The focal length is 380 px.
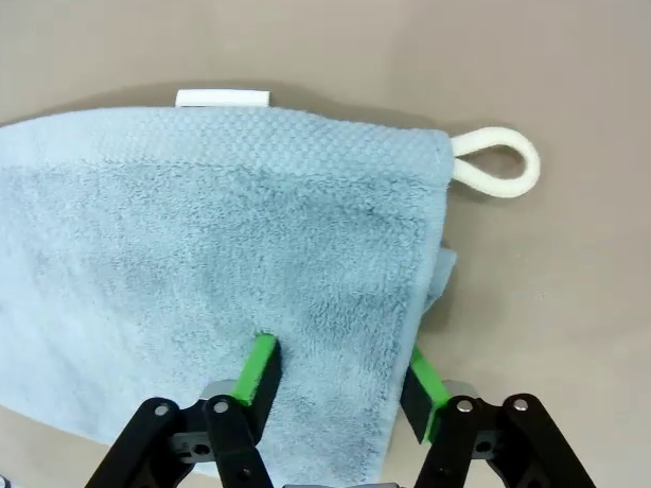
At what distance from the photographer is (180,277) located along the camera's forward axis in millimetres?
137

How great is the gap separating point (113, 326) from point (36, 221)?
0.058 m

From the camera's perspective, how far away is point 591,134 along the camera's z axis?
0.342ft

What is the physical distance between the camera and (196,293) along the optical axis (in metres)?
0.139

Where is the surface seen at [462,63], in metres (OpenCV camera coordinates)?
(0.041, -0.054, 0.101)

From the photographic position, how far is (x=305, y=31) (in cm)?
10.0

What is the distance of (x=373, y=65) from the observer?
0.339 feet

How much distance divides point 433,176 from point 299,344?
77 millimetres

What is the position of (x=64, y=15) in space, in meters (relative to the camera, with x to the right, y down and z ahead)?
(-0.094, -0.083, 0.098)

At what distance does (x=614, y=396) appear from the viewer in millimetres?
155

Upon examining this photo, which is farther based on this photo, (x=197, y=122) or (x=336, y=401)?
(x=336, y=401)

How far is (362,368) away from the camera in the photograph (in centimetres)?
13.9

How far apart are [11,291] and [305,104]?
0.174m

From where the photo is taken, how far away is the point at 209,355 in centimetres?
14.9

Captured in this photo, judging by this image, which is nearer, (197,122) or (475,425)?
(475,425)

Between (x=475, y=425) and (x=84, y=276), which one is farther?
(x=84, y=276)

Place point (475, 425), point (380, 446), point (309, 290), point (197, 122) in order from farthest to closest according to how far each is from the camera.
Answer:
point (380, 446) > point (309, 290) > point (197, 122) > point (475, 425)

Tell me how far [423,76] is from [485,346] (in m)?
0.105

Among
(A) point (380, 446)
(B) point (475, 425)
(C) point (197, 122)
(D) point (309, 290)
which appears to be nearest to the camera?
(B) point (475, 425)

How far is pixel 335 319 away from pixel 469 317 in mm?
51

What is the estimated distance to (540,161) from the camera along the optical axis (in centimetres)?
11.1

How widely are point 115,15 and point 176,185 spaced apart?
6.4 cm

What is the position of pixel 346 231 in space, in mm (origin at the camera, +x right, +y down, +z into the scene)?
(7, -4, 123)
